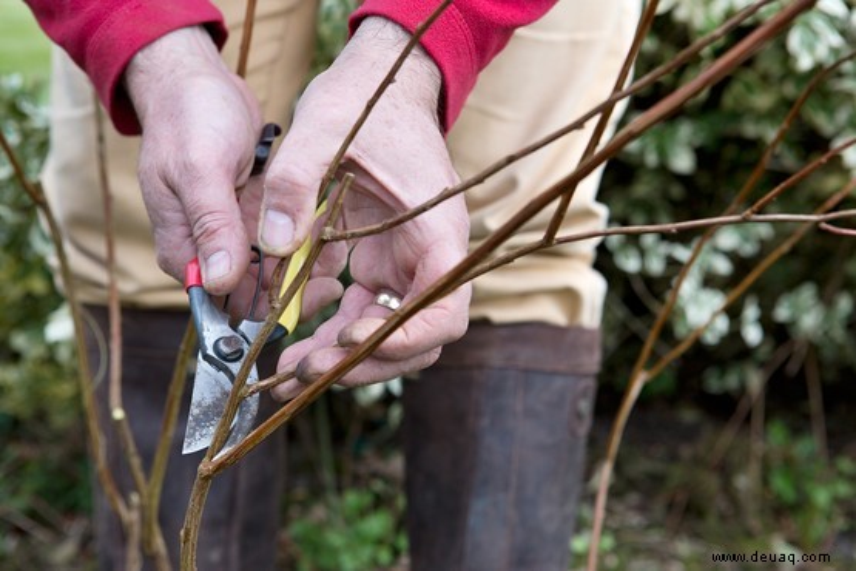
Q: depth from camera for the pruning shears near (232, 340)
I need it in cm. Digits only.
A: 100.0
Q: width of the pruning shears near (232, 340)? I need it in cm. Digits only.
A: 5.0
